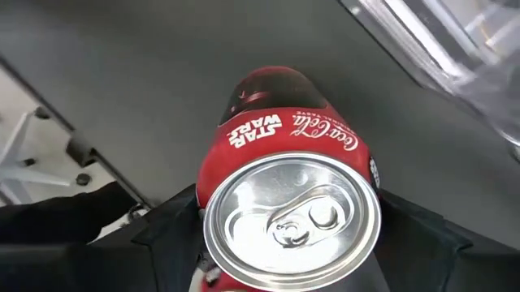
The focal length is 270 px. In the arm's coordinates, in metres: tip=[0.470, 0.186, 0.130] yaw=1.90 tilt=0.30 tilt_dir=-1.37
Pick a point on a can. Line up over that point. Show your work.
Can: at (288, 182)
Spot straight below the gripper: (286, 193)
Offset right in the image: about 0.004 m
Offset up in the image: about 0.015 m
Image right, in the arm's axes = (cos(yaw), sin(yaw)) = (cos(1.90), sin(1.90)) = (-0.323, 0.946)
Image up, in the arm's axes = (-sin(yaw), cos(yaw)) = (-0.946, -0.323)
Move = offset right * image right + offset up * image up = 0.004 * (-0.323, 0.946) + 0.015 * (-0.946, -0.323) = (-0.015, -0.001) m
Target = tip + move = (0.470, 0.186) + (-0.015, -0.001) = (0.455, 0.185) m
Distance to move = sqrt((-0.015)^2 + (-0.001)^2) = 0.015 m
Lined up before the move (within 0.02 m)? 0.015 < 0.02, so yes
